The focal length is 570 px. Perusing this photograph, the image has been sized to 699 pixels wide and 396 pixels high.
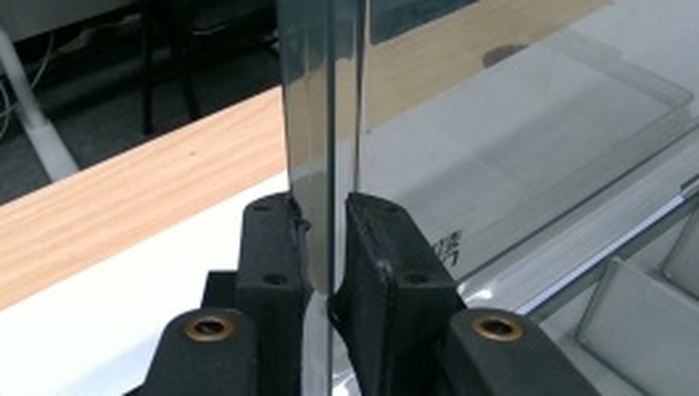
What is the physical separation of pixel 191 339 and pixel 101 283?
0.583 feet

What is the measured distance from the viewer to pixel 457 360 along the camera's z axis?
0.07 m

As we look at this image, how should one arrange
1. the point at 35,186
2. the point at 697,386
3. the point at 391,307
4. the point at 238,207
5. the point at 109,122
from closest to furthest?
the point at 391,307 < the point at 697,386 < the point at 238,207 < the point at 35,186 < the point at 109,122

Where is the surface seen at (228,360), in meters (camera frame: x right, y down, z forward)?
(-0.014, 0.019, 0.065)

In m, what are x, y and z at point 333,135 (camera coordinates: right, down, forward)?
(-0.003, -0.010, 0.094)

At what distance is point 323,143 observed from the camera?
95 mm

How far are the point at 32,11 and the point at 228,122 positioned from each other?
1226mm

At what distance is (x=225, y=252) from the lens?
0.780 feet

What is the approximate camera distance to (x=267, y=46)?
1801 mm

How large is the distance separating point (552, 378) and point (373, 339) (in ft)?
0.09

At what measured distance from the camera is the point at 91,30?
1.79 m

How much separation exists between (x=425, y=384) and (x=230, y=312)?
3.1 centimetres

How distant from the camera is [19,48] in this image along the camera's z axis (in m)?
1.45

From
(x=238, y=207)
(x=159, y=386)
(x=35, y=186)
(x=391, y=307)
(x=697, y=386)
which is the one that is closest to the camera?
(x=159, y=386)

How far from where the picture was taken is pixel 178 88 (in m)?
1.62

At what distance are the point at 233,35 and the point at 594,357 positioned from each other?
36.69 inches

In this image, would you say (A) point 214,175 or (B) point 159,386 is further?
(A) point 214,175

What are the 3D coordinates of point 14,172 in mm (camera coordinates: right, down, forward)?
(-822, -64, 1326)

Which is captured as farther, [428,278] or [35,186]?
[35,186]

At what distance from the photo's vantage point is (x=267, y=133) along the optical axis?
34.1cm

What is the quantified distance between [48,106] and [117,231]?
4.909 ft

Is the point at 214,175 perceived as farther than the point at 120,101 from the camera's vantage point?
No

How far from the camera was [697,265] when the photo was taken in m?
0.21
